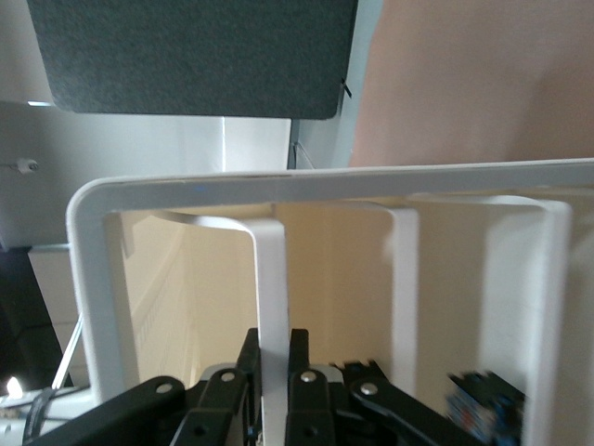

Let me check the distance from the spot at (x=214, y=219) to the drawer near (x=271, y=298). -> 3.7 cm
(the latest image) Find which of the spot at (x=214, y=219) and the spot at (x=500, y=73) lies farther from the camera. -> the spot at (x=500, y=73)
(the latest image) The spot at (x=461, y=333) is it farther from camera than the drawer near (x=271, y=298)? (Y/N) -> Y
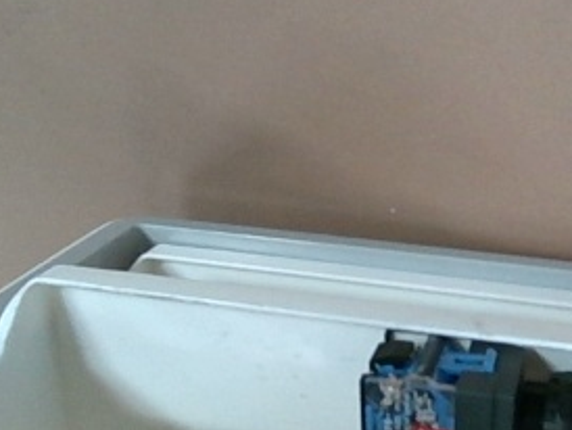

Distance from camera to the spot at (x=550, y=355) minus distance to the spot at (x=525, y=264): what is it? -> -8.2 cm
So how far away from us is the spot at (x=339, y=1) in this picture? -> 29.0 cm
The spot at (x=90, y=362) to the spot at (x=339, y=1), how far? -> 14.7 cm
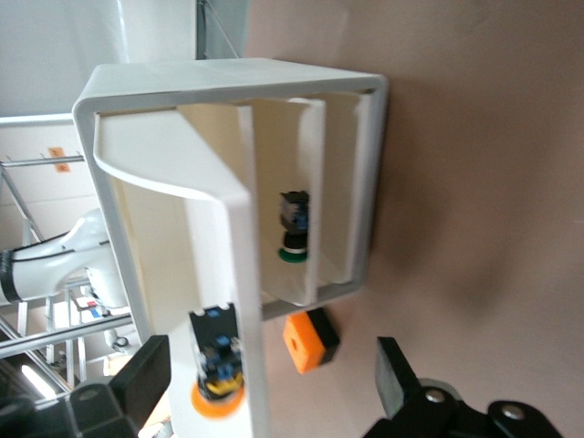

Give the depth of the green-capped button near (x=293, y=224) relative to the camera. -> 39.0 cm
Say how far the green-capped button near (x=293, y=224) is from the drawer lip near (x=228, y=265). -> 22.4 cm
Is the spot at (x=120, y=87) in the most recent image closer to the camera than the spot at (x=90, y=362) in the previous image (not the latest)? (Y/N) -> N
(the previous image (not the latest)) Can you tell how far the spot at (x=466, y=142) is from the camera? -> 28.9 cm
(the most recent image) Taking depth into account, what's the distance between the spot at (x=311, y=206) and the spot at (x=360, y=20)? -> 22.1 cm
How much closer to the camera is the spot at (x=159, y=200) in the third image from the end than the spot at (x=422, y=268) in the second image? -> 15.8 cm
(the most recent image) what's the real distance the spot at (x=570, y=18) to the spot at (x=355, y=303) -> 39.7 cm
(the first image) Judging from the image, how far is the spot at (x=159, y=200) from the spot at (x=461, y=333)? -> 19.3 cm
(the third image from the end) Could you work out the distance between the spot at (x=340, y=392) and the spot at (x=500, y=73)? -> 31.7 cm
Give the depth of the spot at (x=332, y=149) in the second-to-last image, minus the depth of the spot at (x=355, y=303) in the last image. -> -21.2 cm
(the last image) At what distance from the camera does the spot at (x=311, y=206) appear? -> 38.2 cm
